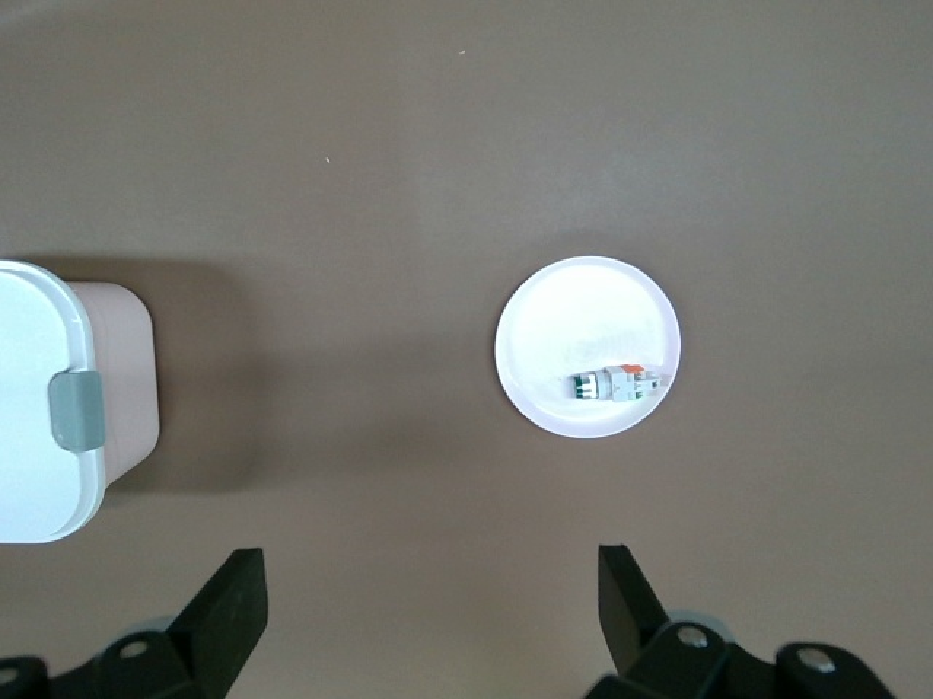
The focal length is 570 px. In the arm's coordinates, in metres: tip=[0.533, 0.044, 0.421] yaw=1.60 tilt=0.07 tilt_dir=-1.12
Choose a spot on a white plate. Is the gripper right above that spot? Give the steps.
White plate: at (588, 313)
Spot straight below the gripper: (482, 348)
Gap right in the image ~ 0.107 m
Gap up in the image ~ 0.036 m
Image right, in the arm's axes = (cos(yaw), sin(yaw)) = (cos(1.60), sin(1.60)) = (-0.029, 1.000)
Image up, in the arm's axes = (-sin(yaw), cos(yaw)) = (-1.000, -0.029)
Move = gap right * image right + gap up * image up = 0.107 * (-0.029, 1.000) + 0.036 * (-1.000, -0.029) = (-0.039, 0.106) m
Goal = tip + move = (0.533, 0.044) + (-0.039, 0.106) = (0.494, 0.150) m
Distance to move = sqrt((-0.039)**2 + 0.106**2) = 0.113 m
Lined up (within 0.02 m)? 0.113 >= 0.02, so no
